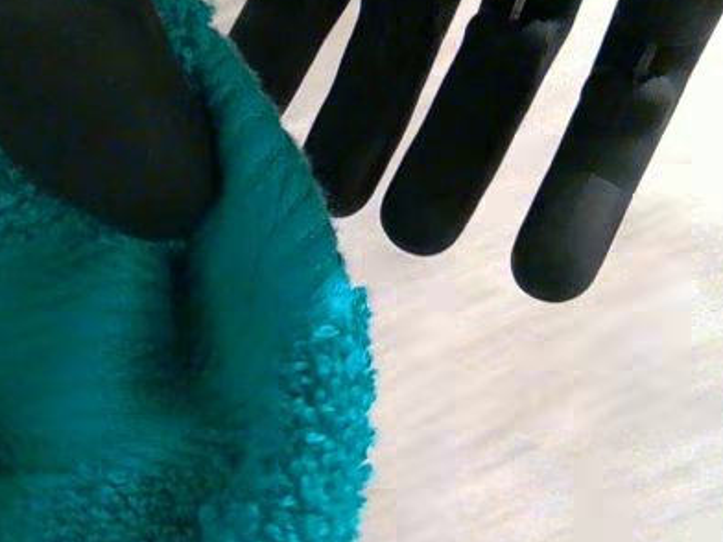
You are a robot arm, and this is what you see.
(1) For this image, determine the depth of the surface at (469,533). Measure in cm. Roughly is fine. Leave out the unit.
Solution: 42
(2) How far is the surface at (694,430) to the surface at (414,500)? Measure in cm. Roughly is fine. Leave out the unit.
Solution: 17
(3) If I'm looking through this camera, how far away is the surface at (500,282)? Measure in cm. Roughly is fine. Leave out the unit.
Solution: 44
(4) Please report the distance between the lens and the surface at (694,430). Measure in cm. Roughly is fine. Leave out the unit.
Solution: 43
(5) I want to know how far the surface at (620,257) is from the camera. Measure in cm. Roughly is fine. Leave out the unit.
Solution: 44
(6) Where along the depth axis is the surface at (699,472), counting from the camera? Measure in cm. Roughly is fine. Leave out the unit.
Solution: 43
(7) Let me know the depth of the surface at (414,500). Measure in cm. Roughly is fine. Leave out the unit.
Solution: 43
(8) What's the distance to the surface at (533,428) from the camera position? Measure in cm. Roughly is fine. Leave out the unit.
Solution: 43
